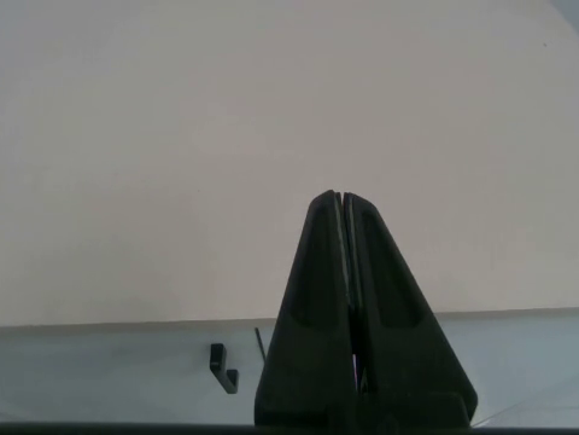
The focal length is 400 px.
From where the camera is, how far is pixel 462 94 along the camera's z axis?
385 millimetres

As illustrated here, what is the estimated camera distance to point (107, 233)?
1.008ft

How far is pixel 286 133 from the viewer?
0.363 meters

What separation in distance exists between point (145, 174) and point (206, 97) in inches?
4.22

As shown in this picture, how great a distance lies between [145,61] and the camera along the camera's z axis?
0.430 m

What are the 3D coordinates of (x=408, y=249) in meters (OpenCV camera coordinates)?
(0.089, 0.024, 0.291)

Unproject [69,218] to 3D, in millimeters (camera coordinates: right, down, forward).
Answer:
(-171, 0, 316)

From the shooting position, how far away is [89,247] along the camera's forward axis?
0.301 metres

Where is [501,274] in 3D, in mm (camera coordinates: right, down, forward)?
(154, 42, 278)

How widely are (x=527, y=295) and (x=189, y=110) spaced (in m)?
0.328

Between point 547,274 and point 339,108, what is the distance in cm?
22.8

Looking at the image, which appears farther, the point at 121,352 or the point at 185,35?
the point at 185,35

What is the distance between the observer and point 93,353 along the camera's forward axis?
0.326 metres

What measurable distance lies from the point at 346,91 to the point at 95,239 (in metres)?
0.265

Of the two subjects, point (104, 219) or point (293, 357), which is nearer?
point (293, 357)

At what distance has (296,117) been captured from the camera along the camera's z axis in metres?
0.374

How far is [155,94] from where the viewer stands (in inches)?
15.63

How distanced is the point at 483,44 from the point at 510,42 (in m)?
0.033

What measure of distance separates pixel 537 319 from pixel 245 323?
20.9cm

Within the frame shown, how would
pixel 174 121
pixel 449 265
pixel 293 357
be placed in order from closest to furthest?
pixel 293 357
pixel 449 265
pixel 174 121

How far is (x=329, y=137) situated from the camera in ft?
1.175

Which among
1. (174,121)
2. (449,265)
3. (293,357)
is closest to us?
(293,357)

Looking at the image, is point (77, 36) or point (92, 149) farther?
point (77, 36)
